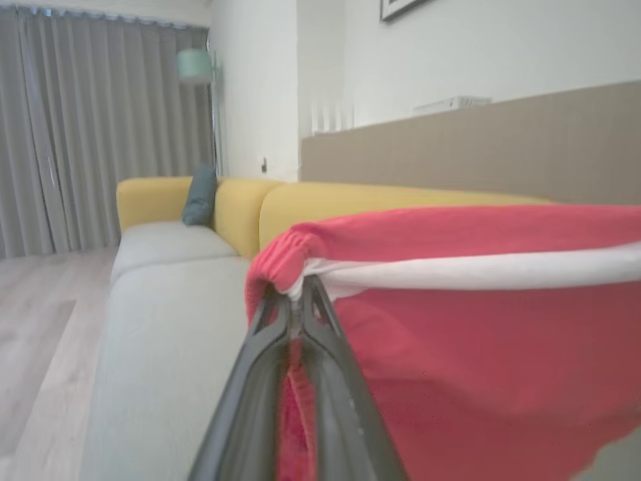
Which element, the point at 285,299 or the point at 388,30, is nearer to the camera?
the point at 285,299

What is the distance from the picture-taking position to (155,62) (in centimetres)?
302.4

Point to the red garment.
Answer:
[499,334]

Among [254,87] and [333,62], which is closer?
[333,62]

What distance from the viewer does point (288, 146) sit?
72.79 inches

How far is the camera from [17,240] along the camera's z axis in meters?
2.64

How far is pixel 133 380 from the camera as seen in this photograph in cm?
56.2

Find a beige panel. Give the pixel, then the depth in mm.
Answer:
[533,146], 761 mm

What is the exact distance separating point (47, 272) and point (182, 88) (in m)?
2.10

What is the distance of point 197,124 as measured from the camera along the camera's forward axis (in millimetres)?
3300

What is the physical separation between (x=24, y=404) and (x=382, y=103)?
1.83 m

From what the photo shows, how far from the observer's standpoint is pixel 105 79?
2830 millimetres

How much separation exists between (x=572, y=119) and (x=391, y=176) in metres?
0.55

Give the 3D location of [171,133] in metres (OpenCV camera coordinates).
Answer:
(-1.494, -1.078, 3.186)

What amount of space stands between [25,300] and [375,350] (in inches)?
95.62

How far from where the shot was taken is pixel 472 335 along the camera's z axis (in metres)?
0.13

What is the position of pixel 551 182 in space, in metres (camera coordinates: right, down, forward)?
(0.495, -0.125, 0.733)

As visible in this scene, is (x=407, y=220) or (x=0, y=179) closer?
(x=407, y=220)

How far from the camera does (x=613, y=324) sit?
0.14 metres
